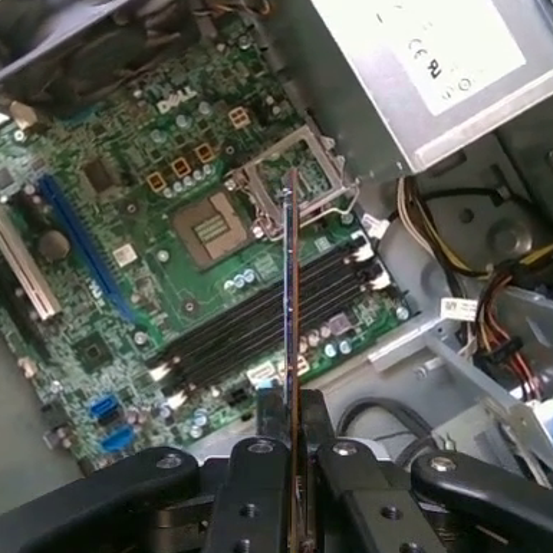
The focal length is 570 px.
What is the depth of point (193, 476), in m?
0.104
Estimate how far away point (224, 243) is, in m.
0.370
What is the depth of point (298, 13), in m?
0.257
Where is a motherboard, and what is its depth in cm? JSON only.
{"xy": [114, 231], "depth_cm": 37.5}
